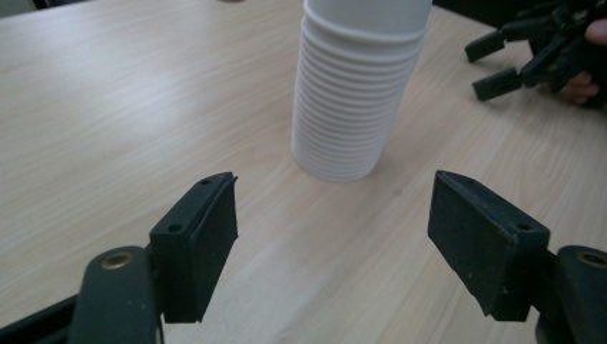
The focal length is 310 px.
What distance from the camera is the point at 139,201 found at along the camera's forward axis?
208mm

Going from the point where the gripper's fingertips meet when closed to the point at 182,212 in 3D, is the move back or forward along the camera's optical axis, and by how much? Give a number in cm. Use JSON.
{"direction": "back", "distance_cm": 3.6}

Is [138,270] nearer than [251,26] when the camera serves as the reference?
Yes

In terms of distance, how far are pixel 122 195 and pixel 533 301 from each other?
0.735 ft

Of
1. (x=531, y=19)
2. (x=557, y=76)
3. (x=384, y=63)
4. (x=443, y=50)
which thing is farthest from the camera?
(x=443, y=50)

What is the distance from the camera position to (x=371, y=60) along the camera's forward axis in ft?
0.536

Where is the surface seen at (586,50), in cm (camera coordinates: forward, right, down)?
(27.2, 24.8, -10.7)

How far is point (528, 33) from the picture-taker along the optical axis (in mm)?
335

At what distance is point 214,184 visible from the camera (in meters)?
0.092

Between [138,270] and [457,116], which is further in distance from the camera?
[457,116]

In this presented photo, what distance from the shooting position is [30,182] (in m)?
0.208

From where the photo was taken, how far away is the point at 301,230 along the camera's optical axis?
206 mm

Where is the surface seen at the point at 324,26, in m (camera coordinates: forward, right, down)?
(0.162, 0.011, -0.076)

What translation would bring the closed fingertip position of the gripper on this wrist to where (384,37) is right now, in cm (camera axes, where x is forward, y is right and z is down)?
(4.2, 3.1, -7.5)

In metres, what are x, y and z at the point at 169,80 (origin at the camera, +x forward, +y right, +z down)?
(0.300, -0.130, -0.088)

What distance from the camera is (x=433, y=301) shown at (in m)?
0.182

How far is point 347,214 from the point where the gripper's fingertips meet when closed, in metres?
0.108

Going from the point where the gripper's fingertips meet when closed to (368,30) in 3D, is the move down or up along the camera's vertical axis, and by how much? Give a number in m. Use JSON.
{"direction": "up", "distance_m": 0.078}

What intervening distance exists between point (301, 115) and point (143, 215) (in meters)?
0.123

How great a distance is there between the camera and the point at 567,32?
286 millimetres

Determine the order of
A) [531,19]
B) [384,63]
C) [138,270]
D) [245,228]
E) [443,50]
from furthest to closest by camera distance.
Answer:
1. [443,50]
2. [531,19]
3. [245,228]
4. [384,63]
5. [138,270]

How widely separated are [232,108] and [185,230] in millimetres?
226

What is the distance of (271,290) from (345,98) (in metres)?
0.119

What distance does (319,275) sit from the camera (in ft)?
0.610

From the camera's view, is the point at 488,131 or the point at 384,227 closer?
the point at 384,227

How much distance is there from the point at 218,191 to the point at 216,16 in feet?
1.264

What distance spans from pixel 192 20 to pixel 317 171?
285 millimetres
